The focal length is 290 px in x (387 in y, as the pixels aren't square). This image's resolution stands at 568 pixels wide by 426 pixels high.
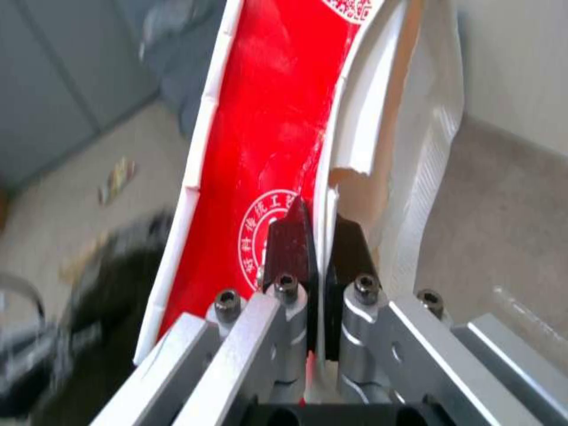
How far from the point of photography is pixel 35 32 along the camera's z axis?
4.520ft

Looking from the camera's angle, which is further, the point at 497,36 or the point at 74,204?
the point at 74,204

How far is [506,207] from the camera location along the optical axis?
76.2 centimetres

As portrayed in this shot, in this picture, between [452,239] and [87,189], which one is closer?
[452,239]

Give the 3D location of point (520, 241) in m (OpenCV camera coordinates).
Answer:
(0.584, 0.055, 0.705)

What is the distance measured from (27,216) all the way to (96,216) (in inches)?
20.60

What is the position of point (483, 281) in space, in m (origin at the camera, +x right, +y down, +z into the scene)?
(0.473, 0.124, 0.681)

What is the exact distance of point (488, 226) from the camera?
74.9 cm

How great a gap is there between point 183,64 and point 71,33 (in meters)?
0.846

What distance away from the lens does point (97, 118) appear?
1.657 meters

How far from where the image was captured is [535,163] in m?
0.810

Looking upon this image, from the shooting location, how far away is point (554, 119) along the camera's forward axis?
0.819 metres

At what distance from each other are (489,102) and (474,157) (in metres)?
0.189

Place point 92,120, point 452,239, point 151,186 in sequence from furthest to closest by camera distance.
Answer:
point 92,120
point 151,186
point 452,239

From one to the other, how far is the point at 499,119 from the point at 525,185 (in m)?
0.240

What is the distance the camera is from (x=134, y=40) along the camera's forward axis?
5.203 feet

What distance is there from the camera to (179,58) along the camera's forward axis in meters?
1.109
